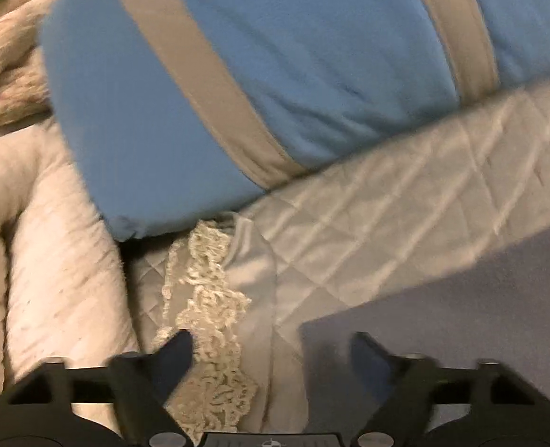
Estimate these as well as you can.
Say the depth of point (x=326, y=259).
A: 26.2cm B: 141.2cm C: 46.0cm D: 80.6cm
A
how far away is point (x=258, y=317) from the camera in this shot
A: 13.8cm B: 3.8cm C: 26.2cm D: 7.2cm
C
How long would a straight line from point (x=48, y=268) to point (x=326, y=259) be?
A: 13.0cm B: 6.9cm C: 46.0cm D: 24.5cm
D
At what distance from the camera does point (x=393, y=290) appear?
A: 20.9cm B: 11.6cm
A
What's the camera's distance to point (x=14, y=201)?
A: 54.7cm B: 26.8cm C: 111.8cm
B
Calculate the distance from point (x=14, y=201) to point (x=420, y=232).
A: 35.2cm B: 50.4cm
A
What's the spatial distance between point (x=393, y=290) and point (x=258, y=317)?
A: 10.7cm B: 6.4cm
A
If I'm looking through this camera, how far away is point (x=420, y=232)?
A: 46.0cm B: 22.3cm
B
